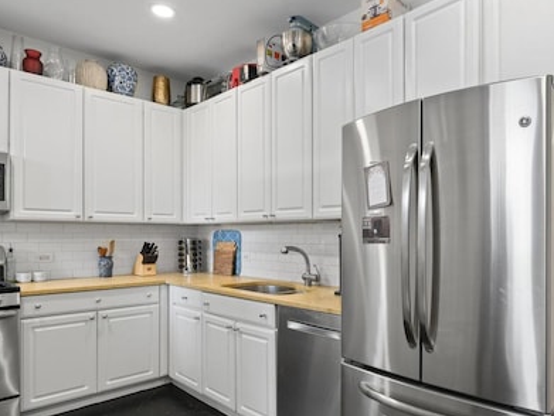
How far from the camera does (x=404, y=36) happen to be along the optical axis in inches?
87.6

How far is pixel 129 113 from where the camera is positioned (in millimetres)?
3828

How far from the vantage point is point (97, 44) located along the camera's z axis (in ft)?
12.3

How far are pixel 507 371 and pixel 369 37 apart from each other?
1941 mm

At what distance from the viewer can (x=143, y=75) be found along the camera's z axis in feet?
14.0

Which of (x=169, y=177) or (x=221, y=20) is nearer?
(x=221, y=20)

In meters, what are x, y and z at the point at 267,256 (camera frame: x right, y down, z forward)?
(-0.07, 0.43, 3.66)

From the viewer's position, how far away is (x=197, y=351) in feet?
10.2

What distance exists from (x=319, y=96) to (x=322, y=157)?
387 mm

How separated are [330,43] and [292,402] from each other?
7.79ft

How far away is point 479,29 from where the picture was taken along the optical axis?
1.88 meters

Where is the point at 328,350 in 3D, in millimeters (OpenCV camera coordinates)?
(265, 728, 2083)

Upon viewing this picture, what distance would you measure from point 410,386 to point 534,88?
107cm

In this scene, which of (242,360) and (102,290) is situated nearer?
(242,360)

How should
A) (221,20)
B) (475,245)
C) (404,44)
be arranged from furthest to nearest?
(221,20), (404,44), (475,245)

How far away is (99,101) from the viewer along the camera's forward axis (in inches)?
145

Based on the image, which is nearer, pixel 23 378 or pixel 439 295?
pixel 439 295

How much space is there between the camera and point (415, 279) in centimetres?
140

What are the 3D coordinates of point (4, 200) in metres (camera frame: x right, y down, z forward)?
(-1.85, -0.04, 3.23)

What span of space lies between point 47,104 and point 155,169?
90 centimetres

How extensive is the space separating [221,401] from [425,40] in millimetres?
2557

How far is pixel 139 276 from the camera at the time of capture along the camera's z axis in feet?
12.6

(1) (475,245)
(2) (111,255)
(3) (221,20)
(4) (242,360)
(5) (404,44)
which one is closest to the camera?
(1) (475,245)
